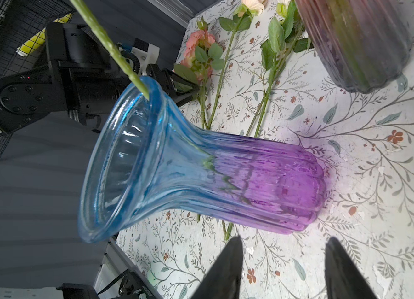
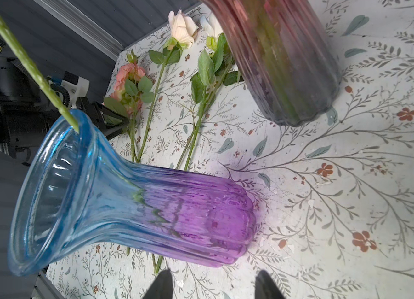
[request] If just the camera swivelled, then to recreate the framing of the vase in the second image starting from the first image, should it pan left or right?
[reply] right
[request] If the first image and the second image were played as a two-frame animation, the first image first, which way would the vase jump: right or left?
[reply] left
